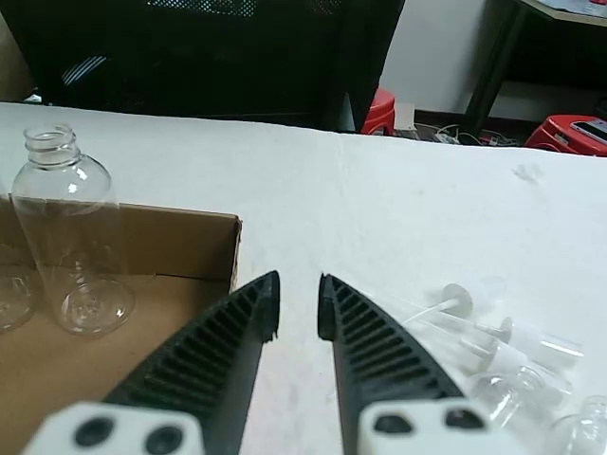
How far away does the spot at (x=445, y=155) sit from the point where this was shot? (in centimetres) 47.8 centimetres
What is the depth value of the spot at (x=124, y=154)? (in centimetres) 44.1 centimetres
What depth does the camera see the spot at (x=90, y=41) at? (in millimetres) 538 millimetres
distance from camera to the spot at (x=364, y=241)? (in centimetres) 36.1 centimetres
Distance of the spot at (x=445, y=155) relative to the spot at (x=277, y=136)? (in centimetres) 18.8 centimetres
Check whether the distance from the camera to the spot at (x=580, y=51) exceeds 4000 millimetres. nope
